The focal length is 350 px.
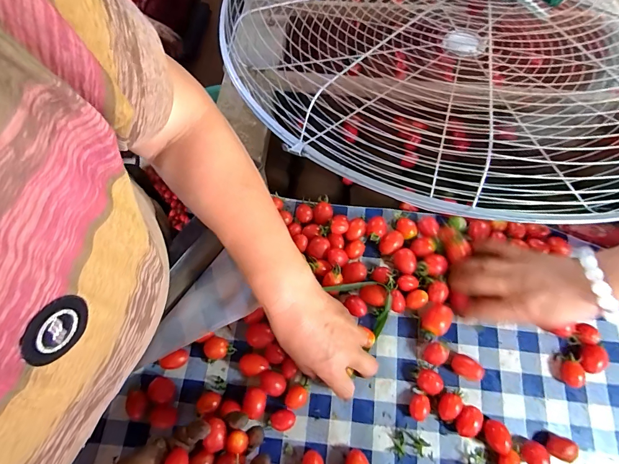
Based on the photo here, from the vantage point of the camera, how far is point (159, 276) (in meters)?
0.246

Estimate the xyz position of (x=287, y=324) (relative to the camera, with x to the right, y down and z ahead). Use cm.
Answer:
(-2.0, 8.7, 33.1)

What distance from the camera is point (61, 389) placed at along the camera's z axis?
201 millimetres

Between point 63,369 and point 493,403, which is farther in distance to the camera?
point 493,403

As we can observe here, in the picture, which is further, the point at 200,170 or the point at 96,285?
the point at 200,170

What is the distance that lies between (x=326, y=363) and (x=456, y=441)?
0.618 feet

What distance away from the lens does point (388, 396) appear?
0.403 meters

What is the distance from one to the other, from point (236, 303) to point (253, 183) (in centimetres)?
14.3

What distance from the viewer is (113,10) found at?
0.204 meters

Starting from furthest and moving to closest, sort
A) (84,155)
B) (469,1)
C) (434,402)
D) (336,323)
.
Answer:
1. (469,1)
2. (434,402)
3. (336,323)
4. (84,155)

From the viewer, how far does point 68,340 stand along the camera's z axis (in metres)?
0.190

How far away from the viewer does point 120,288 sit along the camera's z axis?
0.216 metres

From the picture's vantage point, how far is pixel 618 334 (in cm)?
43.2

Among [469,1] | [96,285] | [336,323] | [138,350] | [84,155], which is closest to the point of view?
[84,155]

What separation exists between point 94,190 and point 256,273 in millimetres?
162

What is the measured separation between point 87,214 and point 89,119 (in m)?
0.049

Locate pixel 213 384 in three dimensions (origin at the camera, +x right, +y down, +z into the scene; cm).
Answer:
(-11.0, 17.6, 40.6)

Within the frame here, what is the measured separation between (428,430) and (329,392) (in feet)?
0.382

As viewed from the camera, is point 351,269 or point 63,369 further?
point 351,269

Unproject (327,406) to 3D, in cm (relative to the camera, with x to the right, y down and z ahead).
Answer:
(2.0, 19.9, 40.0)

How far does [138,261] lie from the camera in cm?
22.5

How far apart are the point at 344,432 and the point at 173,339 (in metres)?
0.213

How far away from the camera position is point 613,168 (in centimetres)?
42.2
